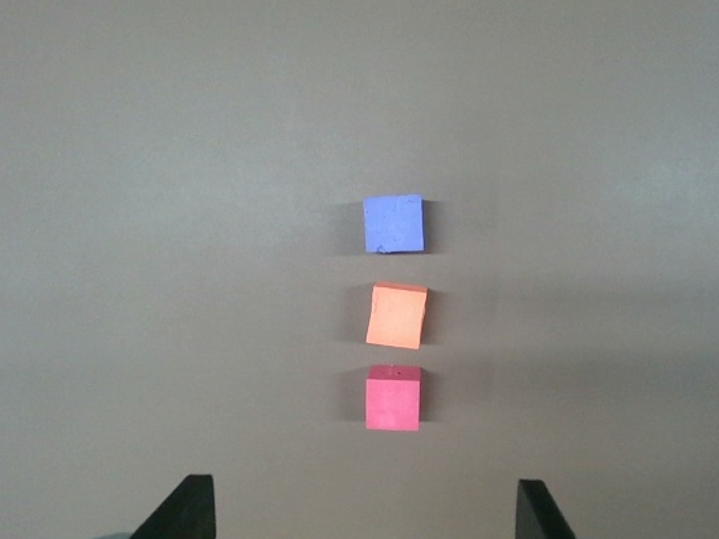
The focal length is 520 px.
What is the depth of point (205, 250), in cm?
61.8
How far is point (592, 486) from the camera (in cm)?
64.3
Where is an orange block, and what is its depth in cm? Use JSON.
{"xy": [399, 317], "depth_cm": 56.0}
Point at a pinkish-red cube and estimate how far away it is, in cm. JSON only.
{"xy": [395, 397], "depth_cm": 57.5}
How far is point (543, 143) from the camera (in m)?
0.581
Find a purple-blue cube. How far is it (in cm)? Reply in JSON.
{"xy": [395, 225], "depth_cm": 54.5}
